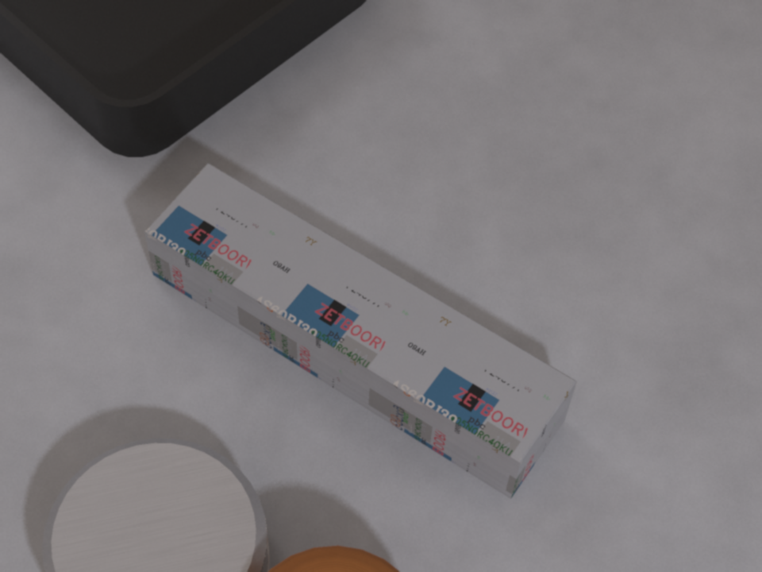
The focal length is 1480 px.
| straight-line distance the surface at [206, 81] to the box seen at [360, 328] (cm) | 15.4 |
| camera-to-surface at [28, 40] distance (cm) | 68.3 |
| the box seen at [360, 328] observed depth (cm) | 60.8 |
| the surface at [538, 239] depth value (cm) | 67.8 |
| the surface at [217, 276] camera depth (cm) | 62.1 |
| the surface at [206, 81] camera distance (cm) | 68.7 |
| the surface at [368, 466] observed depth (cm) | 61.7 |
| the surface at [368, 466]–the surface at [538, 239] distance (cm) | 13.8 |
